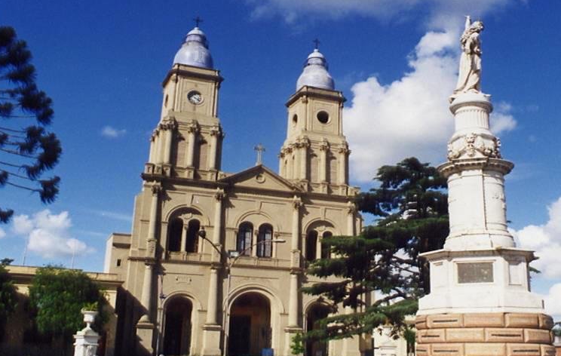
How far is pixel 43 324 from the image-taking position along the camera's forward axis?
3664 centimetres

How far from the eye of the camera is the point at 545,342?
48.4 feet

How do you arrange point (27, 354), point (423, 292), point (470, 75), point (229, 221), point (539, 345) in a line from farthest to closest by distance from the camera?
point (229, 221) → point (27, 354) → point (423, 292) → point (470, 75) → point (539, 345)

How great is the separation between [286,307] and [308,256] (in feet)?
14.5

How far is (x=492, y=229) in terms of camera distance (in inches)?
628

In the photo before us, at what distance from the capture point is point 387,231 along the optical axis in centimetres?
2973

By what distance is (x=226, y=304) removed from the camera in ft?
133

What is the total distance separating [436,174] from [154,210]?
1997 cm

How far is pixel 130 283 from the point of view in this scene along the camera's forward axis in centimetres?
4174

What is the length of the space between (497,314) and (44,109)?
47.6 ft

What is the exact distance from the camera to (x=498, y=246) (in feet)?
50.3

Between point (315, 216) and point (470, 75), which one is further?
point (315, 216)

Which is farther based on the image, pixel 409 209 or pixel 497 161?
pixel 409 209

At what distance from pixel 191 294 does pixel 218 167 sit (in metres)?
9.19

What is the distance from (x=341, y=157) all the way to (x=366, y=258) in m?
18.8

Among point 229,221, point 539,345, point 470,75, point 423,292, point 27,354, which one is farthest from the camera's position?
point 229,221

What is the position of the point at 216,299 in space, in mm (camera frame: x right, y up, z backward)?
(-4269, -8061, -42964)

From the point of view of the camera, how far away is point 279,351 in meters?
43.4

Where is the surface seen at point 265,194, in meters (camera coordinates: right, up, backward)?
(-1.11, -1.17, -46.66)

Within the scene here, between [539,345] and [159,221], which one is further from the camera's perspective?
[159,221]

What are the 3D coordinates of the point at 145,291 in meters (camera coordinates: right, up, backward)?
(-8.65, -7.25, -41.44)

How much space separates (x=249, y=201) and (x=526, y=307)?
32384 millimetres

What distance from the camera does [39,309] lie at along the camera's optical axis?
3776cm
